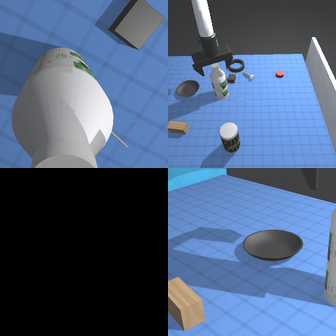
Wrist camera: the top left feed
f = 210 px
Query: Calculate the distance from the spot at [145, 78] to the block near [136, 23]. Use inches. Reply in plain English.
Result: Taking depth into account, the spot at [145, 78] and the block near [136, 23] are 3.1 inches apart.
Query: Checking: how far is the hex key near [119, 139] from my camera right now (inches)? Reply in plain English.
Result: The depth at the hex key near [119, 139] is 11.9 inches.
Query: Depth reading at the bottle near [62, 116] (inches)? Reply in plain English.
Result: Measured from the camera, the bottle near [62, 116] is 4.3 inches away.
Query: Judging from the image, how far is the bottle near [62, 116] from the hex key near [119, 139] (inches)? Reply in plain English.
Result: The 3D distance between the bottle near [62, 116] and the hex key near [119, 139] comes to 8.3 inches.
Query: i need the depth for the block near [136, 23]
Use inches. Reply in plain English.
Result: From the lens, the block near [136, 23] is about 9.2 inches away.
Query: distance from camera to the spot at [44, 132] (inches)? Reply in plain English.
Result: Seen from the camera, the spot at [44, 132] lies at a depth of 4.1 inches.
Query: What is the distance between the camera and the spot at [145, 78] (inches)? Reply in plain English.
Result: The spot at [145, 78] lies at roughly 11.2 inches from the camera.
